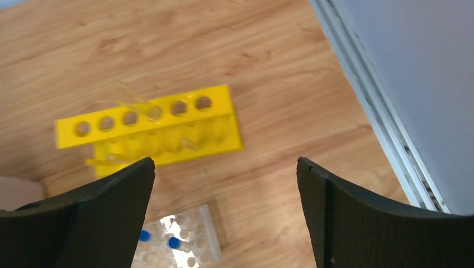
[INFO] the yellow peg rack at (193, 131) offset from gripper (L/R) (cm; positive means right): -6
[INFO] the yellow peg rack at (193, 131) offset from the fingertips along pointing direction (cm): 16
